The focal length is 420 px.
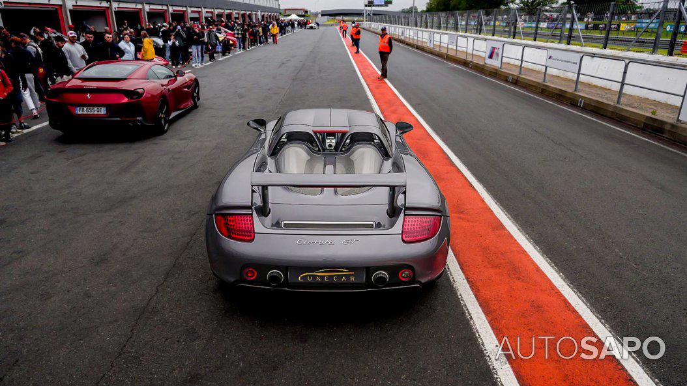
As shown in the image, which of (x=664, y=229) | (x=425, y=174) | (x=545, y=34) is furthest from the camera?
(x=545, y=34)

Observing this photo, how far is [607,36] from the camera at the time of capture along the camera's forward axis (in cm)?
1437

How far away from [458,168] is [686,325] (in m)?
3.76

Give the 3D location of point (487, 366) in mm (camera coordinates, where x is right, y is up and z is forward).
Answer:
(934, -1125, 2734)

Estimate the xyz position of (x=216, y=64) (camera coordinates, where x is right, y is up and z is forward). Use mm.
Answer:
(-6380, 6429, 21172)

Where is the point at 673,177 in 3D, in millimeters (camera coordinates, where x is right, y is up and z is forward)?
(4937, 234, 6324)

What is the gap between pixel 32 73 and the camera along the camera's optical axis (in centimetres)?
951

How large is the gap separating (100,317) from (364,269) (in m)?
2.03

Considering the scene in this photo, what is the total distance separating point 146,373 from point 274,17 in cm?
8298

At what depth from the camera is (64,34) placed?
20.1 meters

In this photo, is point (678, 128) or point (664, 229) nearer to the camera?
point (664, 229)

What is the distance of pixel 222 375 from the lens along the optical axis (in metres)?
2.63

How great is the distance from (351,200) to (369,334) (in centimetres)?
96

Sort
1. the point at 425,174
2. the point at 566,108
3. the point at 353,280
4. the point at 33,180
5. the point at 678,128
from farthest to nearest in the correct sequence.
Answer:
the point at 566,108 > the point at 678,128 > the point at 33,180 > the point at 425,174 > the point at 353,280

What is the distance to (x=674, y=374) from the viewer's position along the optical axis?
8.80ft

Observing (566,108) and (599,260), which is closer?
(599,260)

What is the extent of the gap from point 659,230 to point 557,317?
2.35 m

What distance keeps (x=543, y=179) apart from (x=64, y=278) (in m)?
5.91

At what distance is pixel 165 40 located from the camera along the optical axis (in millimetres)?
19781

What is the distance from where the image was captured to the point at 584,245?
4281 mm

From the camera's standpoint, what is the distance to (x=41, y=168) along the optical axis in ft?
21.0

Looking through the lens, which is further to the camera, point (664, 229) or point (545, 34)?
point (545, 34)

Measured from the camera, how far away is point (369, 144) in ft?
12.4
